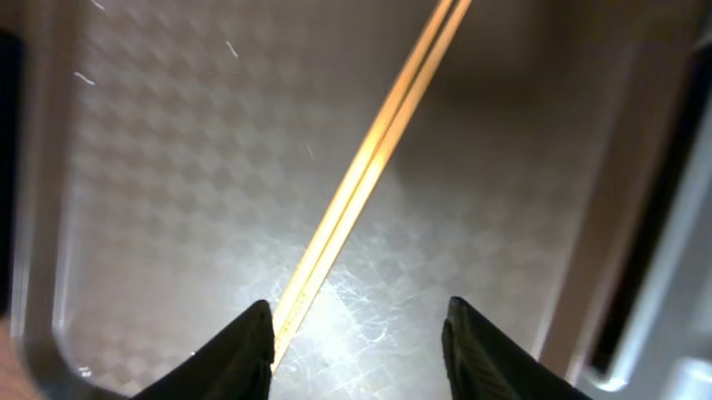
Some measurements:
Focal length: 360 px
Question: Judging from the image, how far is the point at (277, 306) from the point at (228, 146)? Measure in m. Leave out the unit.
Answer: 0.091

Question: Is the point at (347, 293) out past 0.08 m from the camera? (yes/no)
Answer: Yes.

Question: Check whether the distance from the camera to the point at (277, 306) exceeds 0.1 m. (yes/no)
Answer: Yes.

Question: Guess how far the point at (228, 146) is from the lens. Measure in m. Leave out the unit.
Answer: 0.191

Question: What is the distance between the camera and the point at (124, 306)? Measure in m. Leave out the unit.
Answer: 0.213

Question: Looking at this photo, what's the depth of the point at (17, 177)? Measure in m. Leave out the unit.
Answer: 0.207

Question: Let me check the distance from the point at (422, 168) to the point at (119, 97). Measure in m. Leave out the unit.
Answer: 0.168

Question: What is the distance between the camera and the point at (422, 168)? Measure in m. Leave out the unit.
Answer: 0.179

